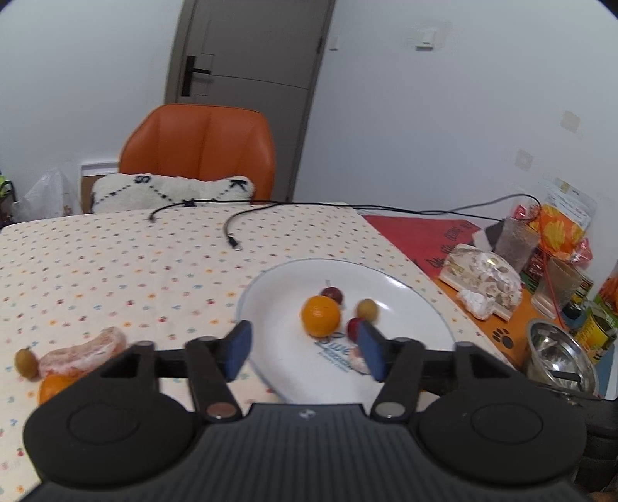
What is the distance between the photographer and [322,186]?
157.9 centimetres

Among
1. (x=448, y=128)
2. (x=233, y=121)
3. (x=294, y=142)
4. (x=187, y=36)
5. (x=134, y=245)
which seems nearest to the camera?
(x=134, y=245)

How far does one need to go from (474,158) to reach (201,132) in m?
0.851

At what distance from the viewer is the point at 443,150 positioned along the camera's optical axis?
2.861ft

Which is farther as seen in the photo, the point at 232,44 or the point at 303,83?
the point at 303,83

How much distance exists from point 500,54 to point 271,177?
2.761 feet

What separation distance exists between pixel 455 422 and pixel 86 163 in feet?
5.820

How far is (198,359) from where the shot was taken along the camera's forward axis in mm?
85

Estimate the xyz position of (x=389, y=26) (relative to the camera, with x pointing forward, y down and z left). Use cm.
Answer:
(94.5, -105.1, -37.5)

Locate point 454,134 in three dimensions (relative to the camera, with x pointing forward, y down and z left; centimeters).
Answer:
(81.7, -41.7, -49.8)

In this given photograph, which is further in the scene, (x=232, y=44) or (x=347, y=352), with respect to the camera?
(x=232, y=44)

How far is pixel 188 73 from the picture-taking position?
1194mm

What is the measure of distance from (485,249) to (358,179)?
2.776 ft

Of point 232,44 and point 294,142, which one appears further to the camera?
point 294,142

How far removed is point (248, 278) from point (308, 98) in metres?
1.603

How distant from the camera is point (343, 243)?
0.461 meters

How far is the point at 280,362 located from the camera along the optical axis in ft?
0.747

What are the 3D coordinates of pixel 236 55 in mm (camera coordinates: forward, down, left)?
(1252, -1108, 383)

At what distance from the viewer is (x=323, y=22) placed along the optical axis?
1311 millimetres

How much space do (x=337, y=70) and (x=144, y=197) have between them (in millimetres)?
1260

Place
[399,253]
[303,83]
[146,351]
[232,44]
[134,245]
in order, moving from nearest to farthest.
[146,351], [134,245], [399,253], [232,44], [303,83]

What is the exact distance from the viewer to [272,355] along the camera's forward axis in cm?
22.7

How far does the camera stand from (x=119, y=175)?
0.647 meters
